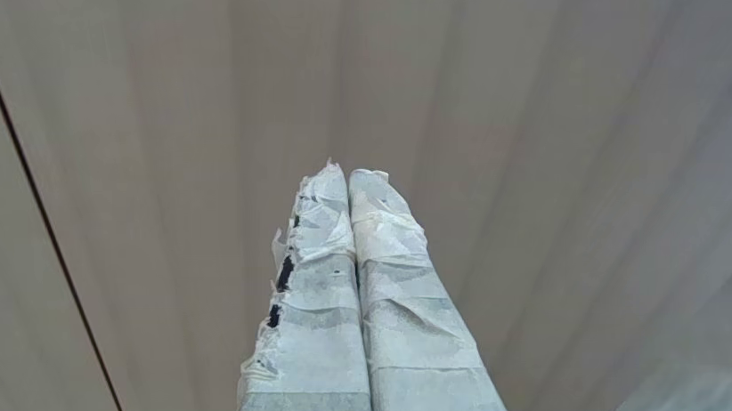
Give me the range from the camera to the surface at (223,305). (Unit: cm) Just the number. 37.1
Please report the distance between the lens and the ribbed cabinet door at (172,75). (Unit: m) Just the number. 0.257
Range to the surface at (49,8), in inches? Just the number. 9.0
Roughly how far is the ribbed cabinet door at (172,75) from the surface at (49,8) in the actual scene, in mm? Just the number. 56
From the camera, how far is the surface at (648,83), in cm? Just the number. 29.1
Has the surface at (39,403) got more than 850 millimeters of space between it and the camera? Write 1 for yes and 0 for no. 0
